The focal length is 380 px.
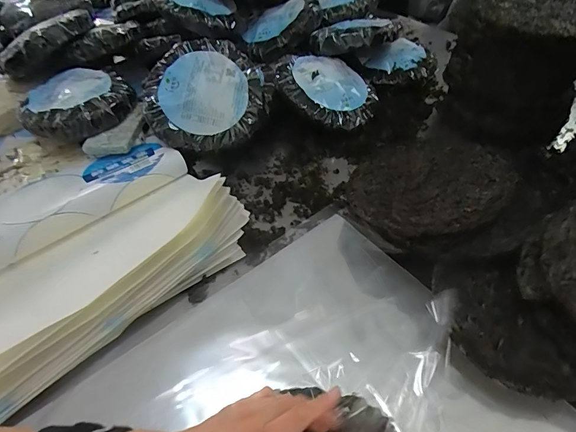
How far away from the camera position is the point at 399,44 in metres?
0.825

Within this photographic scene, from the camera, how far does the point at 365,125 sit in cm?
71.0

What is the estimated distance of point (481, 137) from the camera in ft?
2.267

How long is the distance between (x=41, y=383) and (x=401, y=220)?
453mm

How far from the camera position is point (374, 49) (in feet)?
2.615

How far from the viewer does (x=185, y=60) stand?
0.653m

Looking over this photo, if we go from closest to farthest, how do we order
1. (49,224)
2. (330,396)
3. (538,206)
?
1. (330,396)
2. (538,206)
3. (49,224)

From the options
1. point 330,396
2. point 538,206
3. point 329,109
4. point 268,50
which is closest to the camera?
point 330,396

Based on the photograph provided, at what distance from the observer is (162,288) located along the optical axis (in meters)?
0.497

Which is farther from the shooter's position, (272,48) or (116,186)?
(272,48)

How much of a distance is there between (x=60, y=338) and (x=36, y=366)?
3.7cm

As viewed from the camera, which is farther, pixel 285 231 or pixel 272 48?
pixel 272 48

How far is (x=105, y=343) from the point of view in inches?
18.36

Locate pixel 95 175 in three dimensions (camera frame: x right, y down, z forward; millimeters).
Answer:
(-310, -66, 616)

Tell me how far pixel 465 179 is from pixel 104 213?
20.52 inches

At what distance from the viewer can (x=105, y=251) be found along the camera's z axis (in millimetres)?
541

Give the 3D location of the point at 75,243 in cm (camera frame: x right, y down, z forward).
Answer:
(-30.7, 3.9, 55.0)

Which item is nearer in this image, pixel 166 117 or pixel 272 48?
pixel 166 117

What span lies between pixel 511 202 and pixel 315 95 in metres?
0.379

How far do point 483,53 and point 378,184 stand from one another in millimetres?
322

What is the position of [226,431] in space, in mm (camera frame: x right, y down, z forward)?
(-51, 179, 318)

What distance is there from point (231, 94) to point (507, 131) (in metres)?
0.478

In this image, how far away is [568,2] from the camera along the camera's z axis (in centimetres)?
63.5
